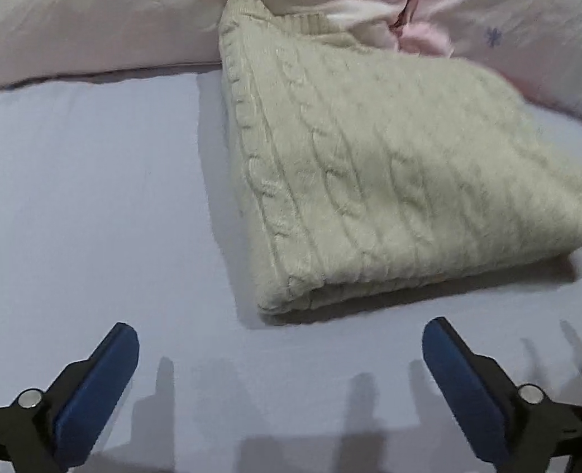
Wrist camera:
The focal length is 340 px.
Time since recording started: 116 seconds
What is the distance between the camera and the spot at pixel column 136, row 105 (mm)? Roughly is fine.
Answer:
218
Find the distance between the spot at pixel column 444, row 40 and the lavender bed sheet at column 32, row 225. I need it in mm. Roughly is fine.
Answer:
398
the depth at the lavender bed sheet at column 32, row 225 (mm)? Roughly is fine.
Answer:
151
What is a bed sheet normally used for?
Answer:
It covers a mattress to give a clean, comfortable surface to lie on.
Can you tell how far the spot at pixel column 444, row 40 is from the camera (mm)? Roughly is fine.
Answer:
298
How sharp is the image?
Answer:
Slightly soft and grainy
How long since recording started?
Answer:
It has been 116 seconds since recording started.
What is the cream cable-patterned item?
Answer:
Blanket
